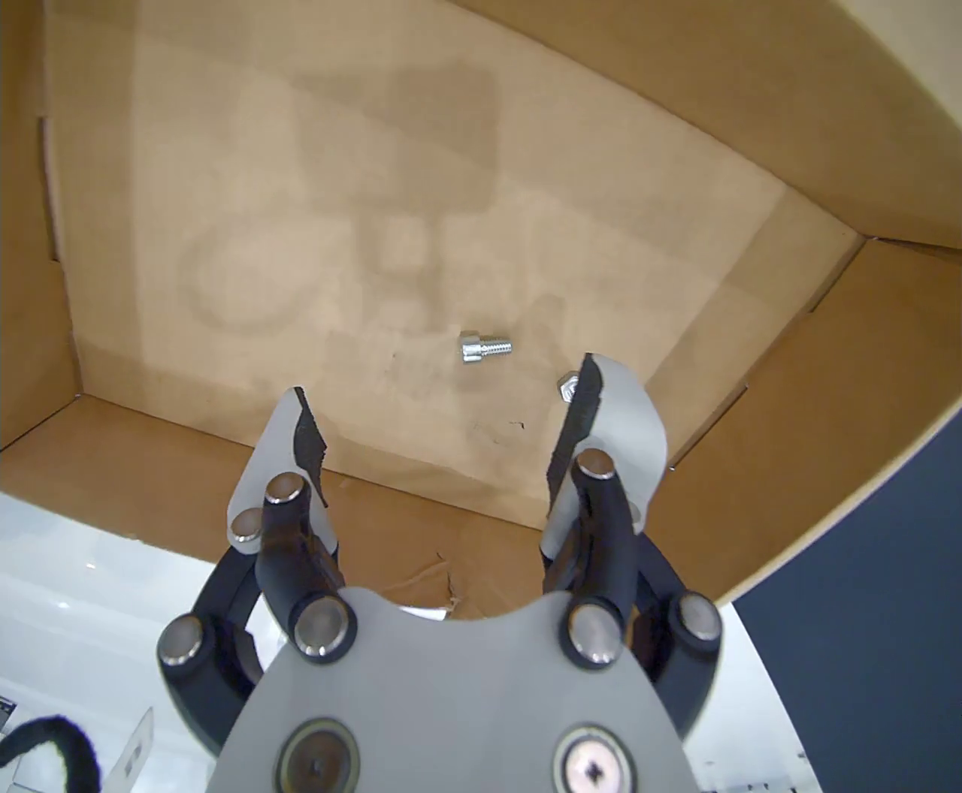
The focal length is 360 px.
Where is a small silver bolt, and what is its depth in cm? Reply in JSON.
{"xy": [486, 351], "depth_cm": 15.1}
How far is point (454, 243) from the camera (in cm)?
13.6
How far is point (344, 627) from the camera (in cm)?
5.5
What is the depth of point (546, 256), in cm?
13.6
